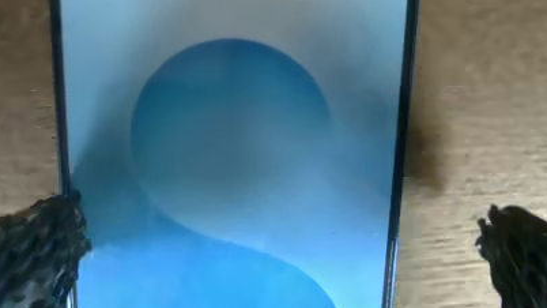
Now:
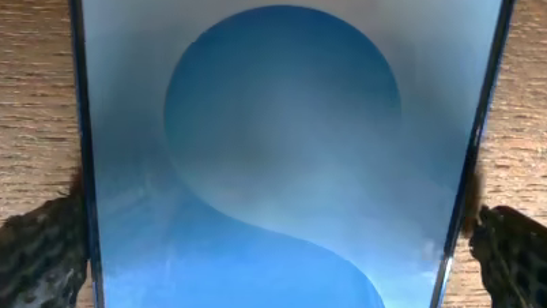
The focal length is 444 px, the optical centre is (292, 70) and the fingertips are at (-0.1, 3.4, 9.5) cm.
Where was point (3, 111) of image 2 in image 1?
out of view
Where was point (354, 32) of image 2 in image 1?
[286, 58]
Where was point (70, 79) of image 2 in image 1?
[43, 114]
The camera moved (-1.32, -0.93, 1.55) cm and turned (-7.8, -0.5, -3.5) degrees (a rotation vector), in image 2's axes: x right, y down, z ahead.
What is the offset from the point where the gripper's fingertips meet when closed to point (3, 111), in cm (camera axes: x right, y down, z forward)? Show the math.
Match in image 1: out of view, so can't triangulate
Estimated depth ≈ 9.1 cm
Right of the camera = (x − centre x) × depth / focal length = (3 − 292) × 9.1 / 444 = -5.9 cm
Down from the camera = (y − centre y) × depth / focal length = (111 − 70) × 9.1 / 444 = 0.8 cm
Offset = (right, down, depth) − fingertips = (-5.9, 0.8, 9.1) − (-0.1, 3.4, 9.5) = (-5.8, -2.6, -0.4) cm
Between the fingers? no
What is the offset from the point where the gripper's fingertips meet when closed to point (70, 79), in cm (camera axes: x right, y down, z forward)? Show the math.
Match in image 1: (43, 114)
Lens distortion: small
Without the rotation = (43, 114) rotated by (7.8, 0.5, 3.5) degrees = (48, 38)
Disparity in y = 38 − 79 = -41 px
Pixels from centre = 38 − 70 = -32 px
Depth = (focal length × move down − pixels from centre × move ahead) / disparity = (444 × (-0.93) − (-32) × 1.55) / (-41) = (-412.92 − (-49.6)) / (-41) = -363.32 / (-41) = 8.9 cm
Right of the camera = (x − centre x) × depth / focal length = (70 − 292) × 8.9 / 444 = -4.5 cm
Down from the camera = (y − centre y) × depth / focal length = (79 − 70) × 8.9 / 444 = 0.2 cm
Offset = (right, down, depth) − fingertips = (-4.5, 0.2, 8.9) − (-0.1, 3.4, 9.5) = (-4.4, -3.2, -0.6) cm
Between the fingers? no
